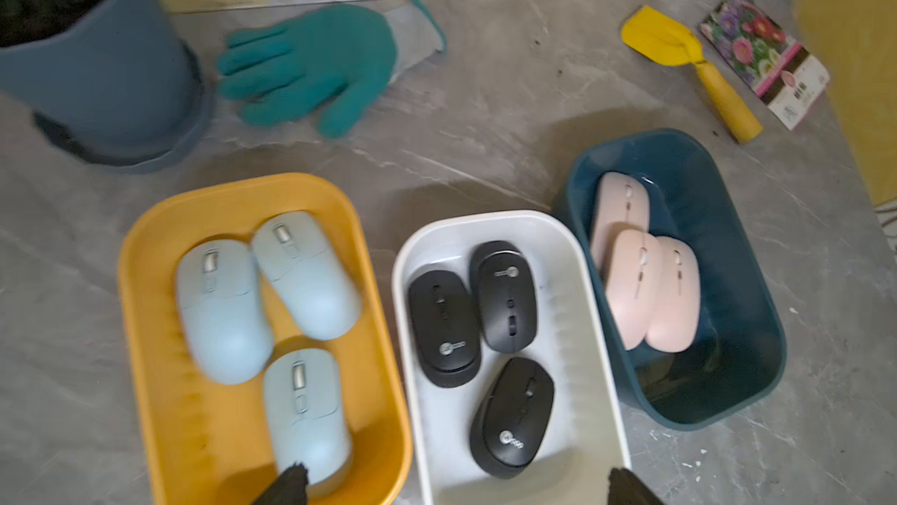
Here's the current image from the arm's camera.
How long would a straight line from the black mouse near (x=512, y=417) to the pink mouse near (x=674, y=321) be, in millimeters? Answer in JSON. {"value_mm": 190}
